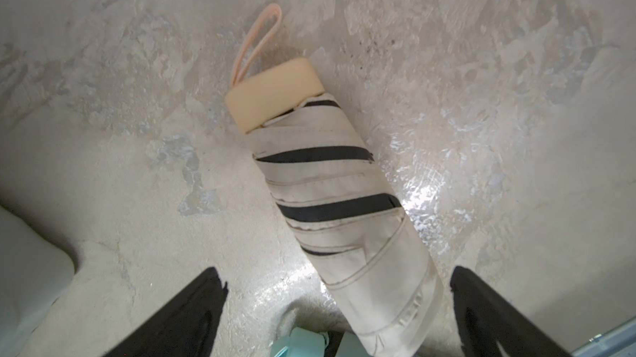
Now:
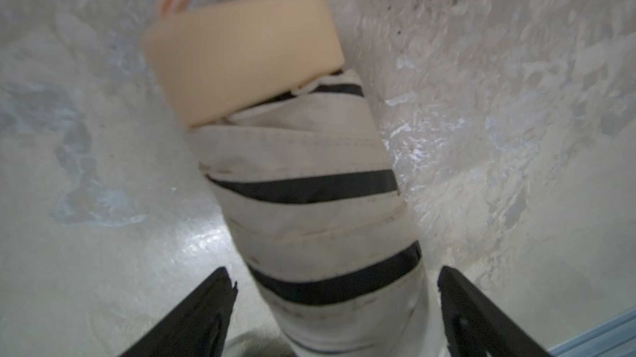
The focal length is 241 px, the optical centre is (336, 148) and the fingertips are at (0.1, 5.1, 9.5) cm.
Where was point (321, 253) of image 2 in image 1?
[316, 190]
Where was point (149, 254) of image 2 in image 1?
[229, 234]
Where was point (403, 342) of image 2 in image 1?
[383, 257]
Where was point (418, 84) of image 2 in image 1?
[382, 96]
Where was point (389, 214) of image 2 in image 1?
[360, 171]
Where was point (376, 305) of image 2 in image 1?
[356, 224]
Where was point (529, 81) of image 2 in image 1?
[466, 77]
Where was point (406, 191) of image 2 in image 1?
[393, 172]
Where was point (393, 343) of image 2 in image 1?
[374, 254]
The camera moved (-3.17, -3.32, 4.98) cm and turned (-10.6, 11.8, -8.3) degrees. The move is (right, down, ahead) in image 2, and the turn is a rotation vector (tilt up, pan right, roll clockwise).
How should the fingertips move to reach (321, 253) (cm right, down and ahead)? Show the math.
Match in image 1: (316, 190)
Lens distortion: small
Without the rotation = (316, 190) rotated by (10.6, -11.8, 8.3) degrees = (262, 139)
Shift in y = 139 − 253 = -114 px
Pixels from centre = 139 − 148 = -9 px
Depth = (focal length × move down − pixels from centre × move ahead) / shift = (241 × (-3.32) − (-9) × 4.98) / (-114) = (-800.12 − (-44.82)) / (-114) = -755.3 / (-114) = 6.6 cm
Right of the camera ≈ -0.4 cm
Down from the camera ≈ 2.7 cm
From the fingertips = (right, down, depth) − fingertips = (-0.4, 2.7, 6.6) − (0.1, 5.1, 9.5) = (-0.5, -2.4, -2.9) cm
Between the fingers? no
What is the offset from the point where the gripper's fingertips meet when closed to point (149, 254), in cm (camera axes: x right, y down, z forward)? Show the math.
Match in image 1: (229, 234)
Lens distortion: small
Without the rotation = (229, 234) rotated by (10.6, -11.8, 8.3) degrees = (160, 173)
Shift in y = 173 − 254 = -81 px
Pixels from centre = 173 − 148 = 25 px
Depth = (focal length × move down − pixels from centre × move ahead) / shift = (241 × (-3.32) − 25 × 4.98) / (-81) = (-800.12 − 124.5) / (-81) = -924.62 / (-81) = 11.4 cm
Right of the camera ≈ -8.9 cm
Down from the camera ≈ 4.7 cm
From the fingertips = (right, down, depth) − fingertips = (-8.9, 4.7, 11.4) − (0.1, 5.1, 9.5) = (-9.0, -0.4, 1.9) cm
Between the fingers? no
